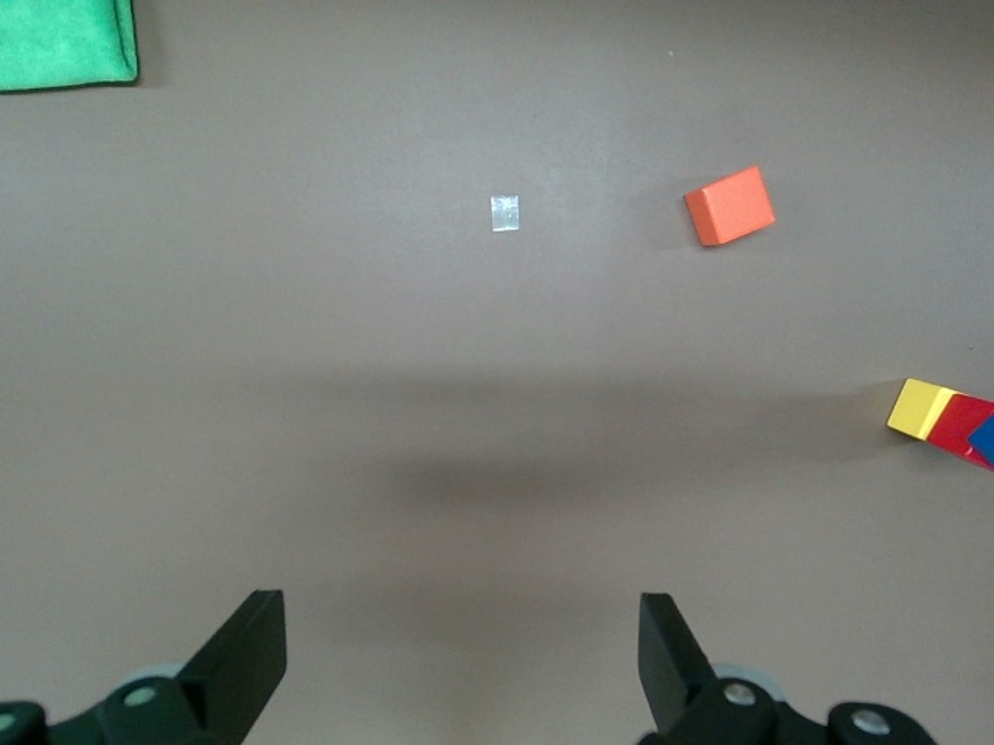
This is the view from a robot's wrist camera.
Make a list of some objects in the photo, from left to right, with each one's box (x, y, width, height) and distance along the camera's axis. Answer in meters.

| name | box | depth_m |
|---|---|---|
| small silver square | [491, 196, 28, 35] | 0.538 |
| orange cube | [685, 166, 90, 81] | 0.493 |

